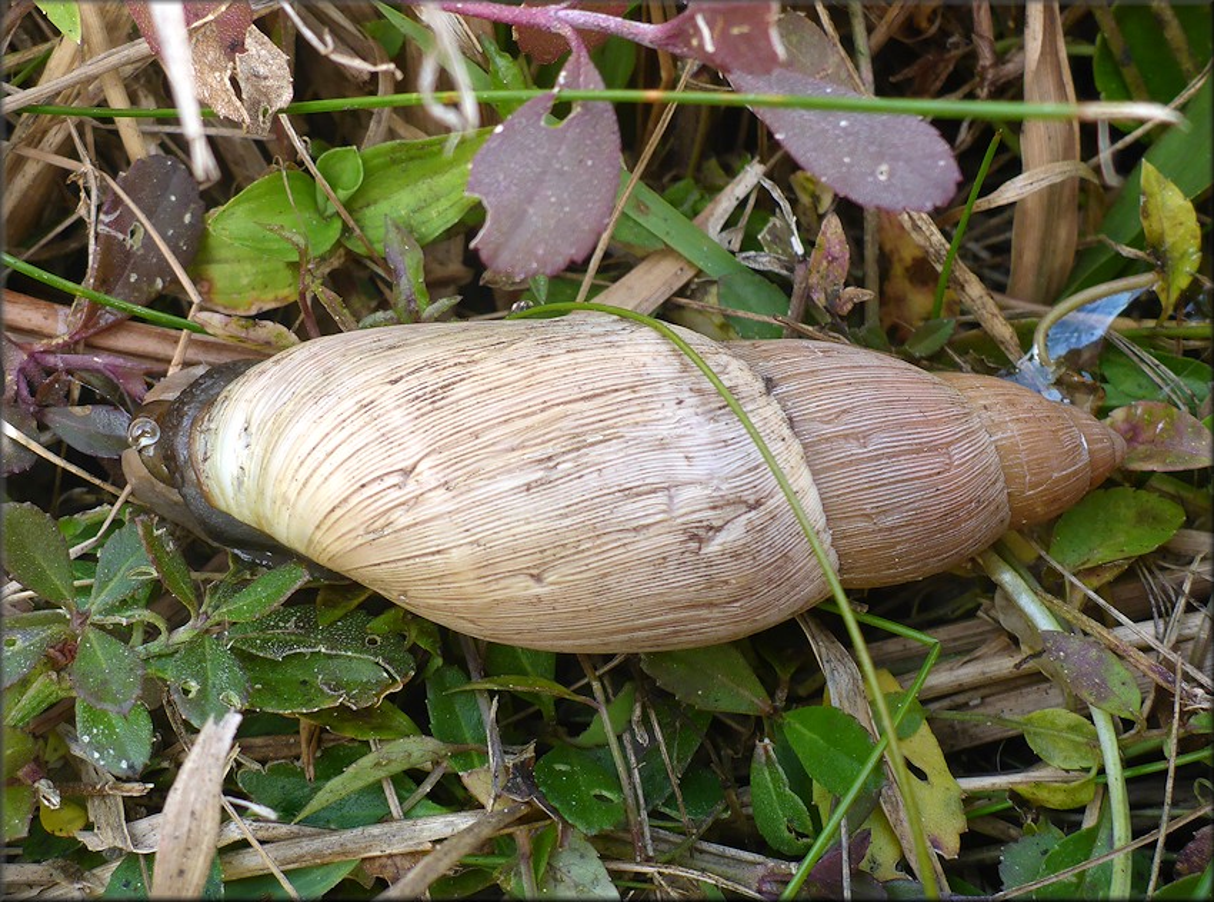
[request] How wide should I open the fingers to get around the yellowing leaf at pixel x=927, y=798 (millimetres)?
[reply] 6 millimetres
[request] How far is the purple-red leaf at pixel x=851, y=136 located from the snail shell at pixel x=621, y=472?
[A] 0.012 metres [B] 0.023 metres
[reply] B
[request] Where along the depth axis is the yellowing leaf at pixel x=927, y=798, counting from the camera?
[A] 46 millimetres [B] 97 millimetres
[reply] B
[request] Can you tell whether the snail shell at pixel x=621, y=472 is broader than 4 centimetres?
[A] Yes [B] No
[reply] B
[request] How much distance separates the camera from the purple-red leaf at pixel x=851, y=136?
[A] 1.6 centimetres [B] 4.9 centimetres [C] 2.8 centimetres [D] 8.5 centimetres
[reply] D
